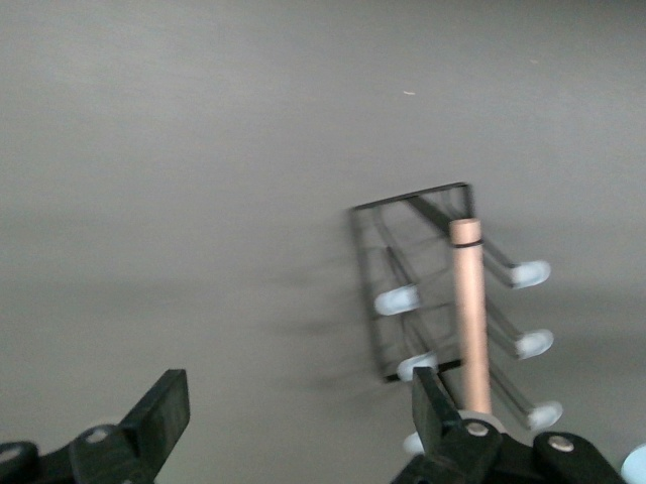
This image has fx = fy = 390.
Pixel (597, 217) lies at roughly 44.9 cm from the camera.
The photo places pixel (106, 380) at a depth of 48.8 cm.
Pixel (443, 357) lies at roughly 49.4 cm from the camera.
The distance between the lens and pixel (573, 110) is 41.5 cm.
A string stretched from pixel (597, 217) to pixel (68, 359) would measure 65.6 cm.
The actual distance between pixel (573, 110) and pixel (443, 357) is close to 31.9 cm.
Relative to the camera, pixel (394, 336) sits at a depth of 48.3 cm.
